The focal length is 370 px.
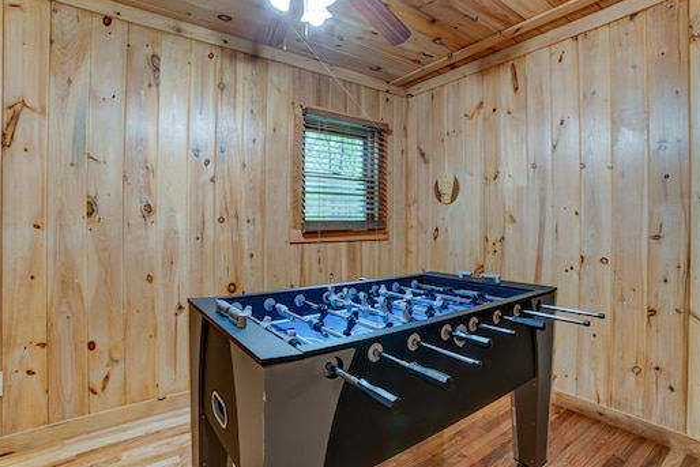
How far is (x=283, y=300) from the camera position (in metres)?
1.66

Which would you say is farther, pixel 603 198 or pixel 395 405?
pixel 603 198

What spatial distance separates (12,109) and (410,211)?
9.17ft

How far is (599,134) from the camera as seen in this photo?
7.13 feet

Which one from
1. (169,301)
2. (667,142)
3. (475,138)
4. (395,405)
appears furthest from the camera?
(475,138)

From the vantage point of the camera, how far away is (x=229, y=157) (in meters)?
2.54

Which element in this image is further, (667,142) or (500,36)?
(500,36)

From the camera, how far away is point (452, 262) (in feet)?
10.1

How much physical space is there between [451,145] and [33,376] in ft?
10.1

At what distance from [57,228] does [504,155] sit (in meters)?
2.81

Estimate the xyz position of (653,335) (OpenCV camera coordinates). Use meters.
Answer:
(1.65, 0.55, 2.01)

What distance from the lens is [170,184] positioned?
2.35 metres

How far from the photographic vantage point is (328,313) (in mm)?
1535

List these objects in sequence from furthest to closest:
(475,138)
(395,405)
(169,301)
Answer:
1. (475,138)
2. (169,301)
3. (395,405)

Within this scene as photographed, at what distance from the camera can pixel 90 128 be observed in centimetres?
210

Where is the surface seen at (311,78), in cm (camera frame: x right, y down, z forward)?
(-30, -123, 288)

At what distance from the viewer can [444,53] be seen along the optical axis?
9.12 feet

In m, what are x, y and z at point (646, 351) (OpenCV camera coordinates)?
(1.63, 0.65, 2.04)

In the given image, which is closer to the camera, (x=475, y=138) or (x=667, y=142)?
(x=667, y=142)

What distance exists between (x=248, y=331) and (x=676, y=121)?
2.31m

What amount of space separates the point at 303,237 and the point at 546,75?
2053 millimetres

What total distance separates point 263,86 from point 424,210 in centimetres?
170

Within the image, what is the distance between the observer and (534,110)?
2478 mm
